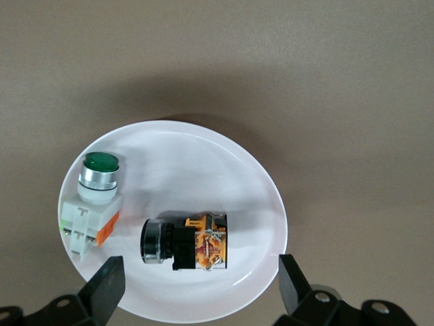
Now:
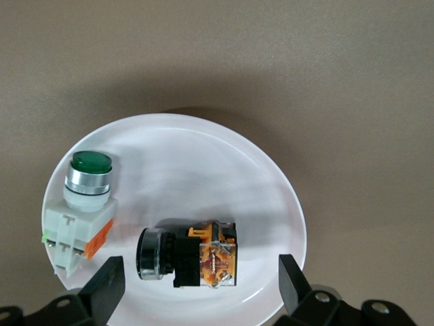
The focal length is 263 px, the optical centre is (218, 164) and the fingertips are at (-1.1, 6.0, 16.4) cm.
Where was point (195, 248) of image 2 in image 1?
[191, 236]
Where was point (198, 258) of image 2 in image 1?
[193, 244]
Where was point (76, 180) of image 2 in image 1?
[89, 178]
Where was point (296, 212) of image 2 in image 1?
[279, 207]
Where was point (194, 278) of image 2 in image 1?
[190, 261]
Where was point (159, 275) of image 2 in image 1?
[160, 259]
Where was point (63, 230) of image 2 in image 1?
[78, 220]
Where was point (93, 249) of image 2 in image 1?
[103, 237]
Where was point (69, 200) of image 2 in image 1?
[82, 194]
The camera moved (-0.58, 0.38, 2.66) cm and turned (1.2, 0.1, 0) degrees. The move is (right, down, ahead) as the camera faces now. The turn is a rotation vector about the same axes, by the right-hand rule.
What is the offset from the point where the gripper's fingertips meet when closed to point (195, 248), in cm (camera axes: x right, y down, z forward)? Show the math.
Match in image 1: (191, 236)
Lens distortion: small
With the camera's turn undone = (191, 236) rotated by (-1.2, -0.1, 0) degrees = (190, 242)
Parallax in y = 242 - 248 = -6 px, too small to triangulate
Depth: about 17.5 cm
Right of the camera = (x - centre x) * depth / focal length = (195 - 218) * 17.5 / 263 = -1.5 cm
Down from the camera = (y - centre y) * depth / focal length = (248 - 164) * 17.5 / 263 = 5.6 cm
From the fingertips = (right, down, depth) - fingertips = (-1.5, 5.6, 17.5) - (-1.1, 6.0, 16.4) = (-0.4, -0.4, 1.1) cm
Between the fingers? maybe
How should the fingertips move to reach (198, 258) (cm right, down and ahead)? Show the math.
Match in image 1: (193, 244)
Lens distortion: small
With the camera's turn undone = (193, 244) rotated by (-1.2, -0.1, 0) degrees = (192, 250)
Parallax in y = 250 - 258 = -8 px, too small to triangulate
Depth: about 17.4 cm
Right of the camera = (x - centre x) * depth / focal length = (198 - 218) * 17.4 / 263 = -1.3 cm
Down from the camera = (y - centre y) * depth / focal length = (258 - 164) * 17.4 / 263 = 6.2 cm
From the fingertips = (right, down, depth) - fingertips = (-1.3, 6.2, 17.4) - (-1.1, 6.0, 16.4) = (-0.2, 0.2, 1.0) cm
Between the fingers? maybe
